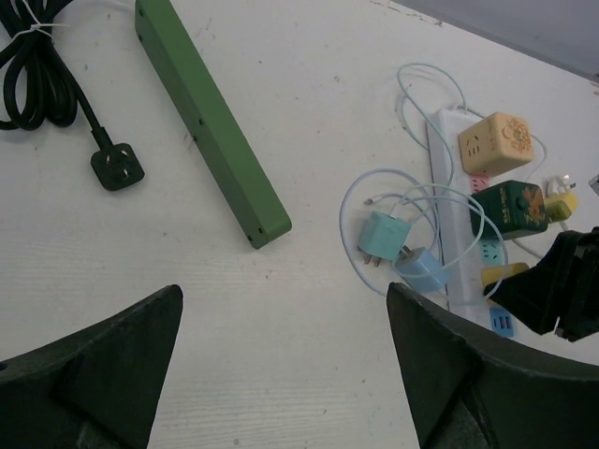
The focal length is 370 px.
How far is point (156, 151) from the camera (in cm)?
32.8
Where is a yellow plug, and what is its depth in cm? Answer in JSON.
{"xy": [560, 206], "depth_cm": 51.0}
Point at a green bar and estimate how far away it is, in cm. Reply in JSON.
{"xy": [236, 168], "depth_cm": 30.2}
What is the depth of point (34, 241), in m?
0.277
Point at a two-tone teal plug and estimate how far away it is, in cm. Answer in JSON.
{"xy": [384, 236], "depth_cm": 38.2}
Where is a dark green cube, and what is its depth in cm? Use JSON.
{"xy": [512, 205], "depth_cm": 39.7}
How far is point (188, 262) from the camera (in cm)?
32.1
